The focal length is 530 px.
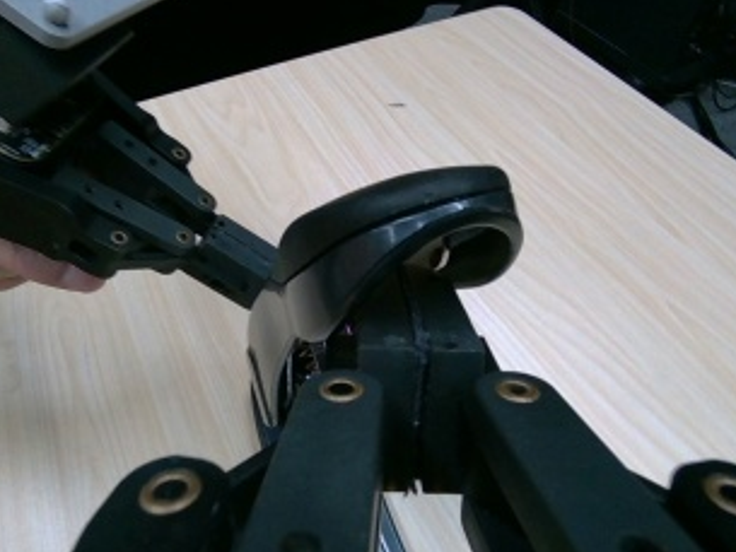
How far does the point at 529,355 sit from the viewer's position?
1.066 ft

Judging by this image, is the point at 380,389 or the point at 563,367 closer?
the point at 380,389

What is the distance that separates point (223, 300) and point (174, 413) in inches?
3.12

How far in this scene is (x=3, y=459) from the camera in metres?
0.28

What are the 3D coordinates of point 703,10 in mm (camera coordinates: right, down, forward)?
(847, -671, 1339)

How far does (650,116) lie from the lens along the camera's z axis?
474 mm

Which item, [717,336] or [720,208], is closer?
[717,336]

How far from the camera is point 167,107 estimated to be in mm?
461

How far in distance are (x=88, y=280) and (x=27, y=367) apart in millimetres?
165

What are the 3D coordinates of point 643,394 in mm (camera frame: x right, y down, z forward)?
(162, 70, 313)

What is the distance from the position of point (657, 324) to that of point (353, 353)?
12.59 inches

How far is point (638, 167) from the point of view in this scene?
0.43 metres

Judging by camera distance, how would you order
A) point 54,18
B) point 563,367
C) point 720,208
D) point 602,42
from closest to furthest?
point 54,18
point 563,367
point 720,208
point 602,42

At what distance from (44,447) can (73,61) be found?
0.746ft

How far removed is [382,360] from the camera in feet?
0.26

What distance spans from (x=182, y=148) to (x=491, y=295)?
8.81 inches

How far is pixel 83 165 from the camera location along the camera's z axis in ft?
0.58

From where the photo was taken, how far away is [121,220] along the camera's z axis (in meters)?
0.17

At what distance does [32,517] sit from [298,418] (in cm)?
27.2

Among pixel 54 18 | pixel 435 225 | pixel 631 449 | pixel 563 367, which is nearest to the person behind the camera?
pixel 435 225

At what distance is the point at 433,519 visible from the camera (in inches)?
10.51

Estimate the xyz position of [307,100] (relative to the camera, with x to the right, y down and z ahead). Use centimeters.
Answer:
(-5.5, -15.9, 47.2)

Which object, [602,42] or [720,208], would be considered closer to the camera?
[720,208]
